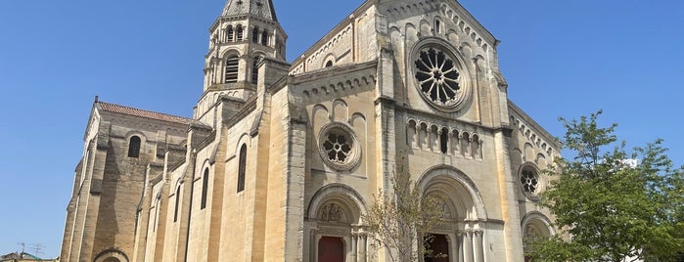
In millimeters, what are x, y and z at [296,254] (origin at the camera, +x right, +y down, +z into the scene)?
(-1551, 4265, 18688)

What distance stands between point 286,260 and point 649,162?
1399 centimetres

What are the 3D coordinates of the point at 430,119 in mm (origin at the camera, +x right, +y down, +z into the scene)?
(3938, -503, 24250)

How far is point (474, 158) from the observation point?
82.6ft

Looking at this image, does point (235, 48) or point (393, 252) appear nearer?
point (393, 252)

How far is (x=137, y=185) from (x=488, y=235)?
27816 mm

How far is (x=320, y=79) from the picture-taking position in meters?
21.8

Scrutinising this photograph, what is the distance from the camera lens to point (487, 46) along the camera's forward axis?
28.2m

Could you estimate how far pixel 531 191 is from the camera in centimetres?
2698

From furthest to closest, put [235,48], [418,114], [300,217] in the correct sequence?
[235,48], [418,114], [300,217]

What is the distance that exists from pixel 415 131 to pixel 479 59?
22.2ft

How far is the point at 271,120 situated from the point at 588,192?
12.2 metres

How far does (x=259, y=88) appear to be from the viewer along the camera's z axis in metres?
23.0

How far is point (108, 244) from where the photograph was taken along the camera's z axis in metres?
38.3

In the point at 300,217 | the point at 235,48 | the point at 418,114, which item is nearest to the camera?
the point at 300,217

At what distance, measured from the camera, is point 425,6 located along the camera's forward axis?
26.5 metres

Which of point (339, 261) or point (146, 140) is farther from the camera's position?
point (146, 140)

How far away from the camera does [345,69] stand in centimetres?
2244

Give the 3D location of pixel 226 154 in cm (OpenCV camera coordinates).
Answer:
(-541, 112, 2541)

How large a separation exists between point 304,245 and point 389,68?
8656 millimetres

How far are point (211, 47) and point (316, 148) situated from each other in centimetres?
2622

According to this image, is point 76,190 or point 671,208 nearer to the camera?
point 671,208

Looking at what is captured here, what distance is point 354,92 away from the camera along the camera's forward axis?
22531mm
